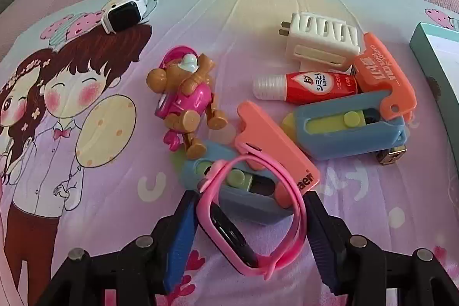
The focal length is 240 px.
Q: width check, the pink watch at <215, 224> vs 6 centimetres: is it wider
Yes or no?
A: no
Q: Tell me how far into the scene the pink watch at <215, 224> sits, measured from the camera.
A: 10.8 centimetres or so.
